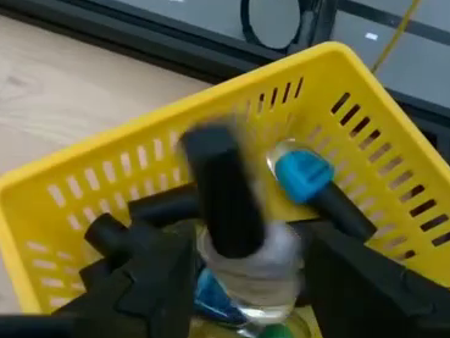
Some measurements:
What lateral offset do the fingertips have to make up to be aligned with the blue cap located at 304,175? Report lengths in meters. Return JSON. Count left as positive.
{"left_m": -0.034}
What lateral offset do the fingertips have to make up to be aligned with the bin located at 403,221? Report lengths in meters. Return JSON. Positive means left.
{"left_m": -0.073}
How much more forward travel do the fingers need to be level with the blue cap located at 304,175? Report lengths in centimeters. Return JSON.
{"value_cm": 7.8}
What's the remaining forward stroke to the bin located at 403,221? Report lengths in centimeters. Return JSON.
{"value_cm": 5.4}
